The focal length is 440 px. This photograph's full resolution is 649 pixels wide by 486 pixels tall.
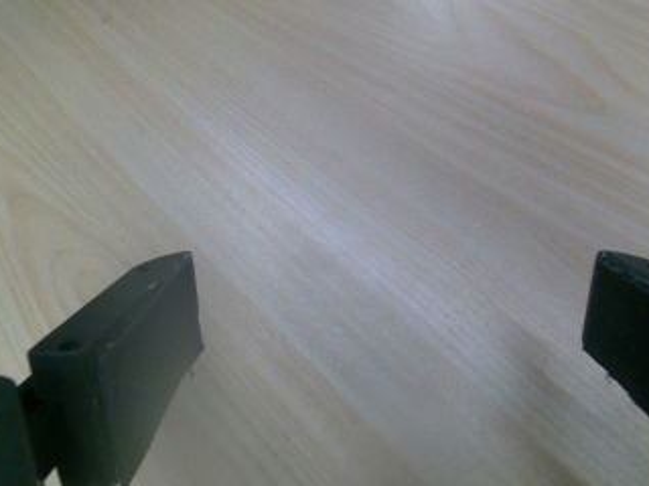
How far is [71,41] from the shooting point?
212 mm

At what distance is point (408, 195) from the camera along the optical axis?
150 millimetres

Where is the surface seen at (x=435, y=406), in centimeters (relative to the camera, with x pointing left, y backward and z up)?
(-3.1, -12.1, -4.5)

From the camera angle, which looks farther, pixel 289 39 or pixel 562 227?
pixel 289 39

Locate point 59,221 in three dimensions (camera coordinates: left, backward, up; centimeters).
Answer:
(9.6, -16.6, 0.8)

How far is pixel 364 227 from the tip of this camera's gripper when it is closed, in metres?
0.038

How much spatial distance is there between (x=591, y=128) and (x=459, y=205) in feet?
0.189

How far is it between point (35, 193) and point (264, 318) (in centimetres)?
10.7

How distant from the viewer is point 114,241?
0.521 ft

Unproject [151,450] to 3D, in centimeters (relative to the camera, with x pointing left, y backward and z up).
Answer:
(4.8, -12.6, -5.8)

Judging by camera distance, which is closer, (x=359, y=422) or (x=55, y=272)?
(x=359, y=422)

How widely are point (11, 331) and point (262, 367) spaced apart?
0.282 ft

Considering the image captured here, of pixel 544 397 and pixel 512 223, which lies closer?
pixel 544 397

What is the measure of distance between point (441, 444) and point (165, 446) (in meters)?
0.077

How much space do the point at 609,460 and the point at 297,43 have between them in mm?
185

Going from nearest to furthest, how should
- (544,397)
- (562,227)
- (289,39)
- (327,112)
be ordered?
1. (544,397)
2. (562,227)
3. (327,112)
4. (289,39)

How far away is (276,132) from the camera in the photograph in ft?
0.558

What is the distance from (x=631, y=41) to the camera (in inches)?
6.50

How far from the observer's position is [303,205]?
0.154m

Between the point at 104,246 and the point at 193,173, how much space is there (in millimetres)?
40

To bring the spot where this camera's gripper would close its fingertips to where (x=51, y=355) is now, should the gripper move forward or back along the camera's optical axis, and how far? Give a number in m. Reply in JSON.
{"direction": "back", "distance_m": 0.051}

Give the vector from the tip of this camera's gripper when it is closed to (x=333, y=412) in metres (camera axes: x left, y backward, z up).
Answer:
(0.013, -0.012, -0.041)

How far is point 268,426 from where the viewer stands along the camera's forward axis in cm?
12.5

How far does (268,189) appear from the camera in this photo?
0.159 m

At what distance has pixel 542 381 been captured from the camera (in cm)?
11.9

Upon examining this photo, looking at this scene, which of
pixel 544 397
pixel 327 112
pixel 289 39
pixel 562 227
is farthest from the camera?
pixel 289 39

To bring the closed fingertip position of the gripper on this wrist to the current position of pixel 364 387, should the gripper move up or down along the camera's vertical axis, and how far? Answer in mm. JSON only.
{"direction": "down", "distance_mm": 35}
